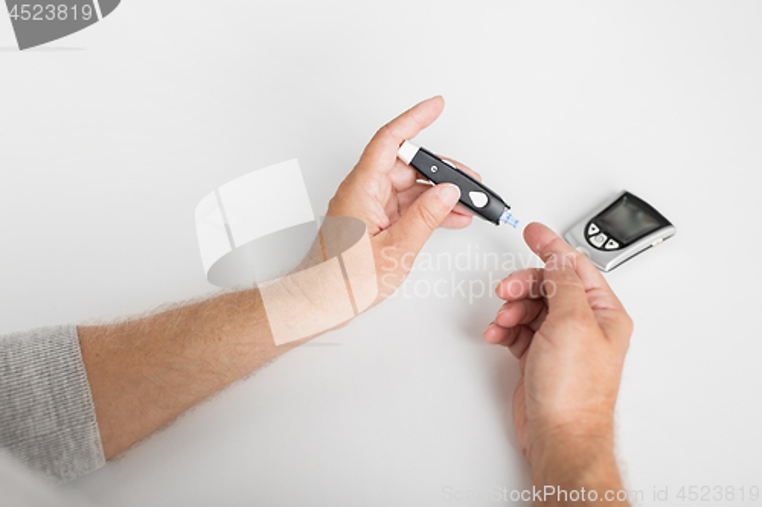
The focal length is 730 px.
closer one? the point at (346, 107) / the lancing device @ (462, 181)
lancing device @ (462, 181)
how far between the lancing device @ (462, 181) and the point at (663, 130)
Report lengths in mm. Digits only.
198
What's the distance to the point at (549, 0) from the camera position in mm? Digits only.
693
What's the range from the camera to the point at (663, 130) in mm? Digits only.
622
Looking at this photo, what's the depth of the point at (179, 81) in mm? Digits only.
678
